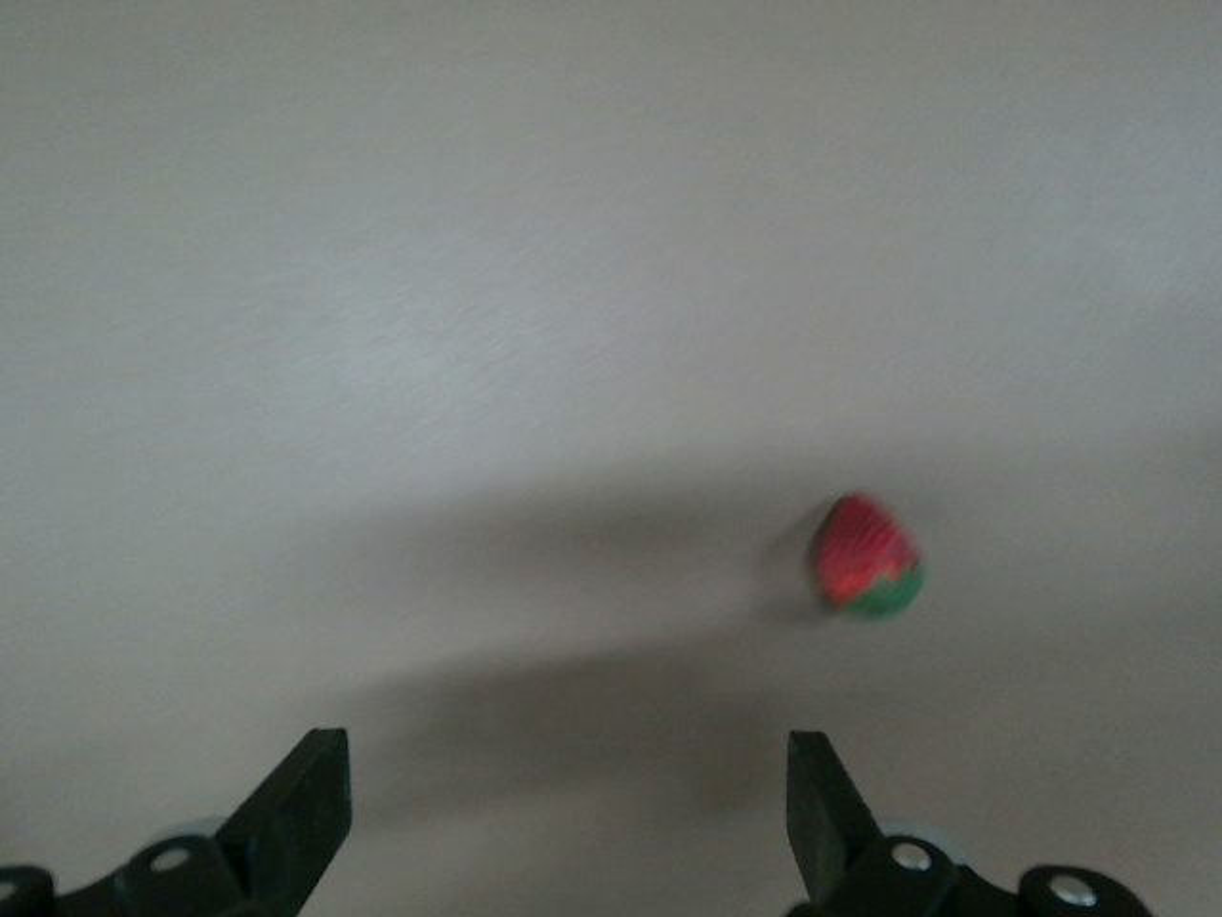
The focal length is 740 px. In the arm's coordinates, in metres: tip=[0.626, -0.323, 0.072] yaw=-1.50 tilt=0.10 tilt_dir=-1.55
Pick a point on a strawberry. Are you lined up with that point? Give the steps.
Strawberry: pixel (867, 568)
Going straight down, the gripper lands at: (562, 638)
Offset right in the picture ≈ 0.095 m
Offset up in the picture ≈ 0.022 m
Picture right, in the arm's axes = (cos(yaw), sin(yaw)) = (cos(-1.50), sin(-1.50)) = (0.071, -0.997)
Picture up, in the arm's axes = (-sin(yaw), cos(yaw)) = (0.997, 0.071)
Move = offset right × picture right + offset up × picture up = 0.095 × (0.071, -0.997) + 0.022 × (0.997, 0.071) = (0.029, -0.093) m
Goal = tip + move = (0.626, -0.323) + (0.029, -0.093) = (0.655, -0.416) m
Distance to move = √(0.029² + (-0.093)²) = 0.097 m
Lined up (within 0.02 m)? 0.097 ≥ 0.02, so no
